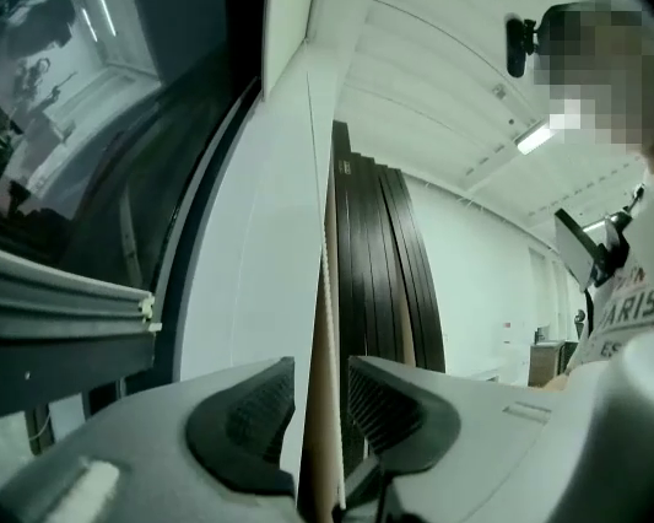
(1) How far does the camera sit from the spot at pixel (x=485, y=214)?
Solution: 229.9 cm.
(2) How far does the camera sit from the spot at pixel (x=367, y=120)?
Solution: 156.0 cm.
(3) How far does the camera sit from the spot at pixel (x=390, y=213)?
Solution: 66.8 cm.
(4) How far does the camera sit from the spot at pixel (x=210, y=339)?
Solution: 28.4 cm.
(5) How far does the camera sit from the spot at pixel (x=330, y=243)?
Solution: 46.4 cm.
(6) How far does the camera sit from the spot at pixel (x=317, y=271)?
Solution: 37.2 cm.
